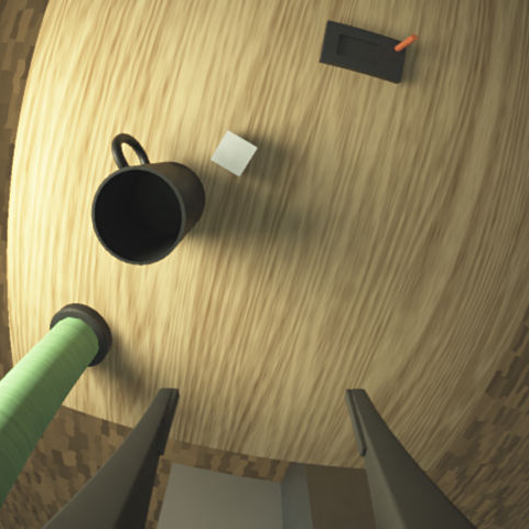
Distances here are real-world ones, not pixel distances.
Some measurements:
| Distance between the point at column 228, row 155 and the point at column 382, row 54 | 8.1 inches |
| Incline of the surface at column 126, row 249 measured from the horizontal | 90 degrees |
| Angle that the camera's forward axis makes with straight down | 18 degrees |
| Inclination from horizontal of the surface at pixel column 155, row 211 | 0 degrees |
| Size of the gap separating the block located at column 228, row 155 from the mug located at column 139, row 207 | 1.0 inches |
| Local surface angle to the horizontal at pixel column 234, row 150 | 0 degrees |
